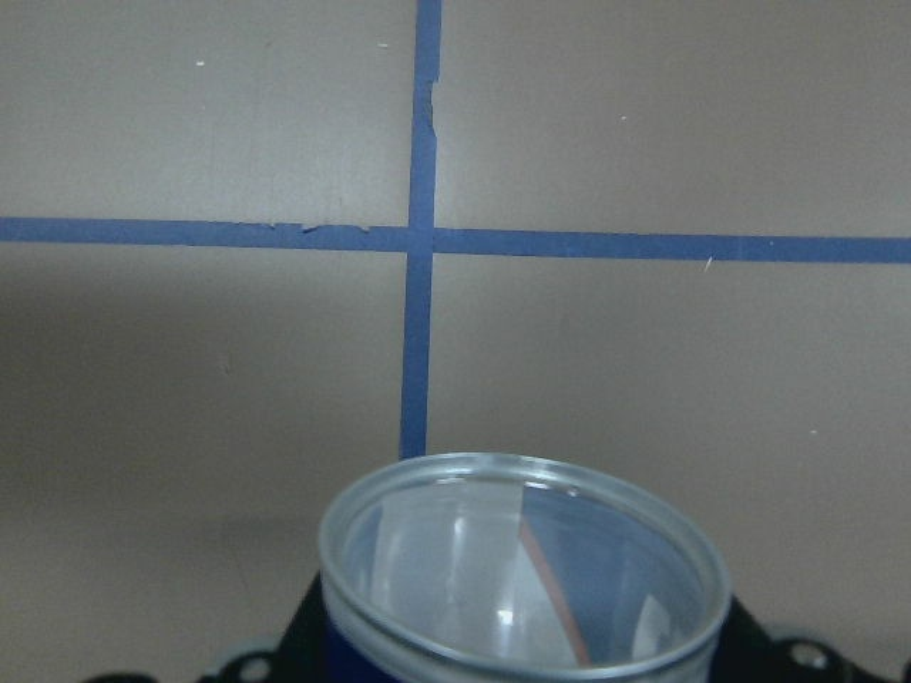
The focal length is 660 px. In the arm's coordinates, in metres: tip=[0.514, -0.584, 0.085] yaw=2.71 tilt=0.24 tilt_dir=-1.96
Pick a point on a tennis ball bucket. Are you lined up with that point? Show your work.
Tennis ball bucket: at (478, 568)
Where the gripper would land: (502, 556)
Error right in the picture ≈ -0.007 m
Error up in the picture ≈ -0.003 m
Picture right, in the arm's axes = (cos(yaw), sin(yaw)) = (cos(2.71), sin(2.71)) = (-0.908, 0.418)
Picture up, in the arm's axes = (-sin(yaw), cos(yaw)) = (-0.418, -0.908)
Move = error right × picture right + error up × picture up = -0.007 × (-0.908, 0.418) + (-0.003) × (-0.418, -0.908) = (0.008, 0.000) m
Target = tip + move = (0.514, -0.584) + (0.008, 0.000) = (0.522, -0.584) m
Distance to move = √(0.008² + 0.000²) = 0.008 m
Lined up (within 0.02 m)? 0.008 < 0.02, so yes
